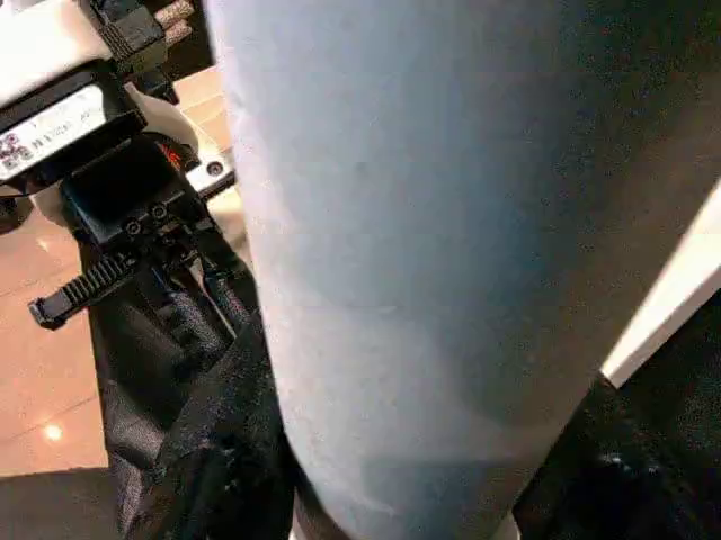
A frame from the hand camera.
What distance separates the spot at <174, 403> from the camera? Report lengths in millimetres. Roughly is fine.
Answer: 175 mm
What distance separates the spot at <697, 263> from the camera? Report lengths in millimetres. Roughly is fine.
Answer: 167 mm
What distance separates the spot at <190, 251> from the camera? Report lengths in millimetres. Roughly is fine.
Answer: 183 mm
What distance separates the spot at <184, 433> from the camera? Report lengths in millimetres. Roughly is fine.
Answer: 74 mm
